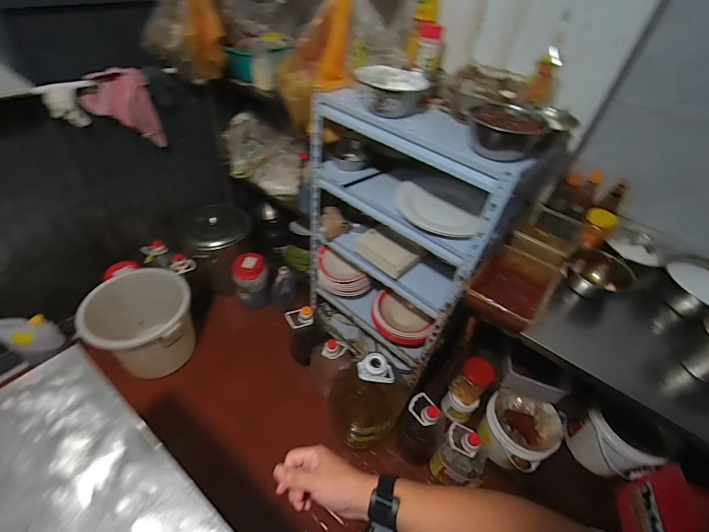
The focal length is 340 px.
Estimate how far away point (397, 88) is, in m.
0.798
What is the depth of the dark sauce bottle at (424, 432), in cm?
128.2
